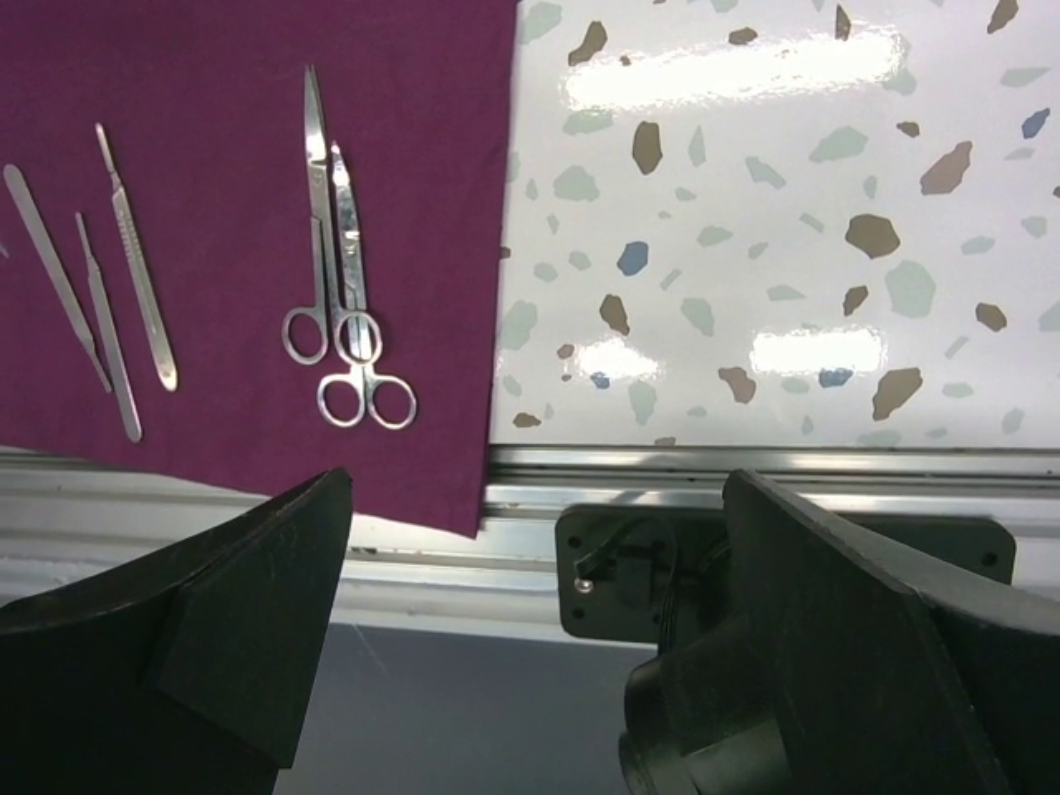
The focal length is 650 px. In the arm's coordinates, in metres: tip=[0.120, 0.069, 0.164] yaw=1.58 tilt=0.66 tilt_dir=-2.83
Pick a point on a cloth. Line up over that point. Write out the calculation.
Cloth: pixel (189, 81)
Going straight down, the gripper lands at: (618, 362)
Gap right in the picture ≈ -0.204 m
Gap up in the picture ≈ 0.126 m
Picture right, in the arm's axes = (cos(yaw), sin(yaw)) = (cos(1.58), sin(1.58)) = (-0.009, 1.000)
Picture up, in the arm's axes = (-sin(yaw), cos(yaw)) = (-1.000, -0.009)
Move = gap right × picture right + gap up × picture up = -0.204 × (-0.009, 1.000) + 0.126 × (-1.000, -0.009) = (-0.124, -0.205) m
New position = tip + move = (0.120, 0.069) + (-0.124, -0.205) = (-0.004, -0.136) m
Distance to move = √((-0.124)² + (-0.205)²) = 0.240 m
Lined up already (within 0.02 m)? 0.240 ≥ 0.02, so no
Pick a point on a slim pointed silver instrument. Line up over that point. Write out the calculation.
Slim pointed silver instrument: pixel (141, 280)
Going straight down, the gripper lands at: (618, 362)
Gap right in the picture ≈ -0.248 m
Gap up in the picture ≈ 0.033 m
Picture right, in the arm's axes = (cos(yaw), sin(yaw)) = (cos(1.58), sin(1.58)) = (-0.009, 1.000)
Picture up, in the arm's axes = (-sin(yaw), cos(yaw)) = (-1.000, -0.009)
Move = gap right × picture right + gap up × picture up = -0.248 × (-0.009, 1.000) + 0.033 × (-1.000, -0.009) = (-0.031, -0.248) m
New position = tip + move = (0.120, 0.069) + (-0.031, -0.248) = (0.089, -0.179) m
Distance to move = √((-0.031)² + (-0.248)²) = 0.250 m
Lined up already (within 0.02 m)? 0.250 ≥ 0.02, so no
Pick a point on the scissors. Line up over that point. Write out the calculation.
Scissors: pixel (340, 302)
Going straight down, the gripper lands at: (618, 362)
Gap right in the picture ≈ -0.135 m
Gap up in the picture ≈ 0.024 m
Picture right, in the arm's axes = (cos(yaw), sin(yaw)) = (cos(1.58), sin(1.58)) = (-0.009, 1.000)
Picture up, in the arm's axes = (-sin(yaw), cos(yaw)) = (-1.000, -0.009)
Move = gap right × picture right + gap up × picture up = -0.135 × (-0.009, 1.000) + 0.024 × (-1.000, -0.009) = (-0.023, -0.135) m
New position = tip + move = (0.120, 0.069) + (-0.023, -0.135) = (0.097, -0.066) m
Distance to move = √((-0.023)² + (-0.135)²) = 0.137 m
Lined up already (within 0.02 m)? 0.137 ≥ 0.02, so no
